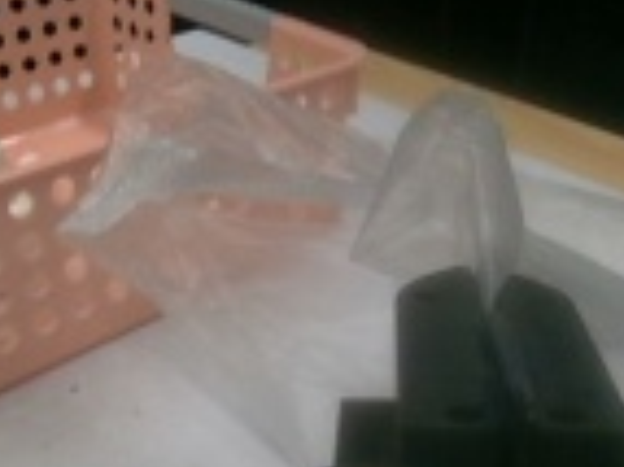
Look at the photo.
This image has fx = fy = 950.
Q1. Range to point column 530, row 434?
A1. approximately 7.5 centimetres

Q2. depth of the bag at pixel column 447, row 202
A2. approximately 13.9 centimetres

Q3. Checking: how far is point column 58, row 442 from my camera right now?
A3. approximately 31.9 centimetres

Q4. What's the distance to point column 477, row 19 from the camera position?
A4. approximately 153.1 centimetres

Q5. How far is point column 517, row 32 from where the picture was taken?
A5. approximately 147.6 centimetres

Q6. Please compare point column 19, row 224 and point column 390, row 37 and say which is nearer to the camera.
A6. point column 19, row 224

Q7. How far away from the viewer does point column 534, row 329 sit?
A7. approximately 9.4 centimetres

